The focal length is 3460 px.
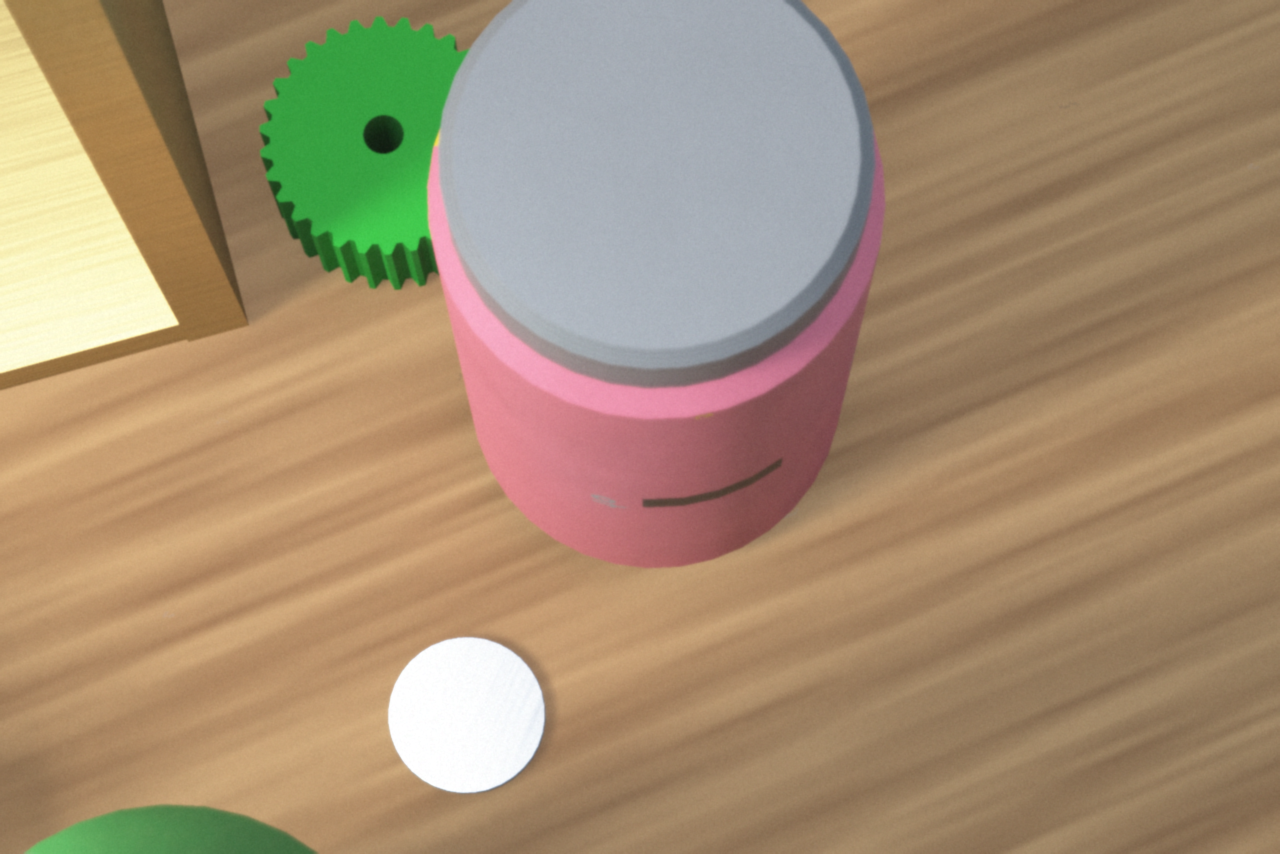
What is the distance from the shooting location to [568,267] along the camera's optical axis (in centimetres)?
43.6

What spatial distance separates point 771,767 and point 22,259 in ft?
0.484

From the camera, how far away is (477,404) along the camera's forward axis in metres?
0.514

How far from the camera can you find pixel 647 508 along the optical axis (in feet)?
1.675

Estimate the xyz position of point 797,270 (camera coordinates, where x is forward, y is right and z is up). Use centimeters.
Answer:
(43.6, 2.0, 2.0)

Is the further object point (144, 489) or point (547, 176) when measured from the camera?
point (144, 489)

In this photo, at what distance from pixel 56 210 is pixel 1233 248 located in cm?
19.5

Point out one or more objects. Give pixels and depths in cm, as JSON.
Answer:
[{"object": "gear", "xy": [361, 148], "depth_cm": 55.8}]

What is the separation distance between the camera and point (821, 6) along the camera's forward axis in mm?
586

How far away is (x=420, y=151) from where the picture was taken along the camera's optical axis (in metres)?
0.558

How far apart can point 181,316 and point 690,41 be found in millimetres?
144

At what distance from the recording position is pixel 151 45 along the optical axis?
0.511m

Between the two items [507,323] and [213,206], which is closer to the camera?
[507,323]

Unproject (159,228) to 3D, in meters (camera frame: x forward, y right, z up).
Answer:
(0.511, -0.071, 0.029)

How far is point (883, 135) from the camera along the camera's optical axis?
581 mm

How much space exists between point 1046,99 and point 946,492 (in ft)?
0.229

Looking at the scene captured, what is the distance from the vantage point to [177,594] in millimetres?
565
